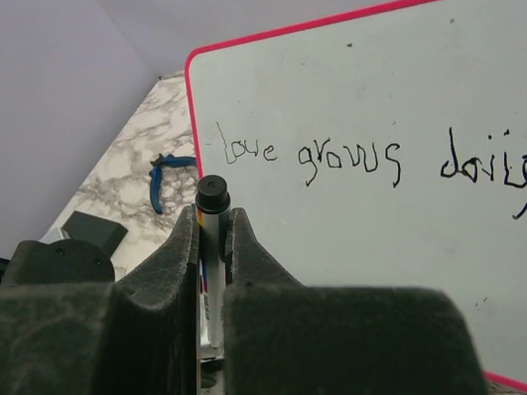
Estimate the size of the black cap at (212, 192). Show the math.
Actual span ~ 1.1 cm
Opposite edges: (212, 175), (212, 212)
Span in the image = 212 - 175 = 37 px
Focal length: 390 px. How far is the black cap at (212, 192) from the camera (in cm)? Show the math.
Depth = focal length * actual span / span in the image = 390 * 1.1 / 37 = 11.6 cm
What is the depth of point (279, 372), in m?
0.031
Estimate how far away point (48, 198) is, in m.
0.846
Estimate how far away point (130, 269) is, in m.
0.599
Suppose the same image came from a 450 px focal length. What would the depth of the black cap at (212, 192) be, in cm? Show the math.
Depth = focal length * actual span / span in the image = 450 * 1.1 / 37 = 13.4 cm
